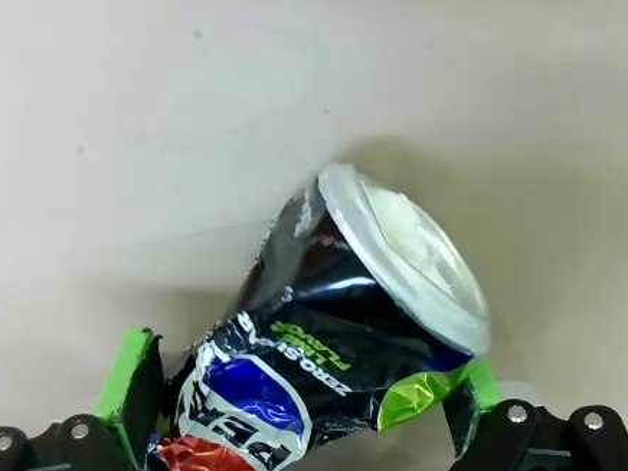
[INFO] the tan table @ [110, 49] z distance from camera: 13.9 cm.
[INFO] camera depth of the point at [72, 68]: 14.2 cm.
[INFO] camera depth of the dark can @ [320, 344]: 11.1 cm.
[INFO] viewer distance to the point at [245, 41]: 13.4 cm.
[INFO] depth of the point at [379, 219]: 11.1 cm.
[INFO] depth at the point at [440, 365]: 11.1 cm.
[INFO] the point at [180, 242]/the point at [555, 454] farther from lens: The point at [180, 242].
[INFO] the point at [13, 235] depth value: 16.6 cm.
